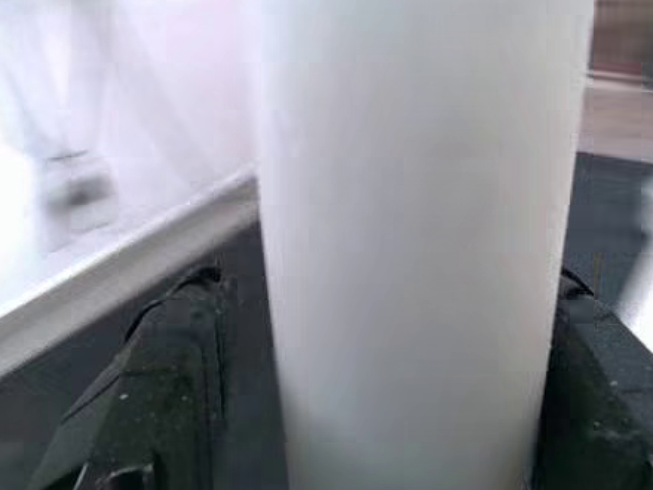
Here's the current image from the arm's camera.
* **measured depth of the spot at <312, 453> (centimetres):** 7.6
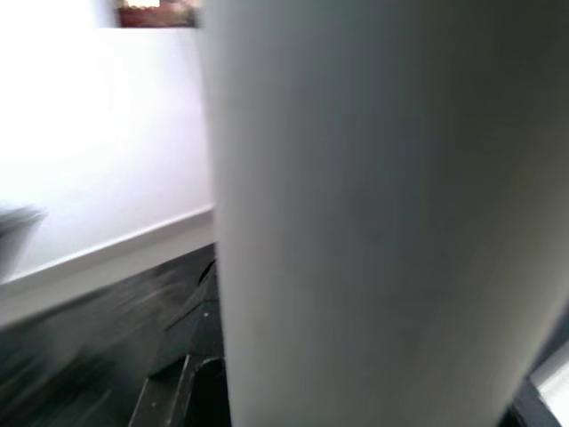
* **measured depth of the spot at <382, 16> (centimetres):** 3.9
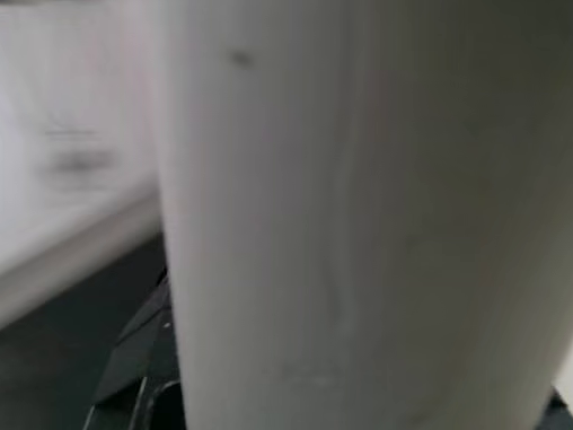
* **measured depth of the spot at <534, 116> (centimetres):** 4.6
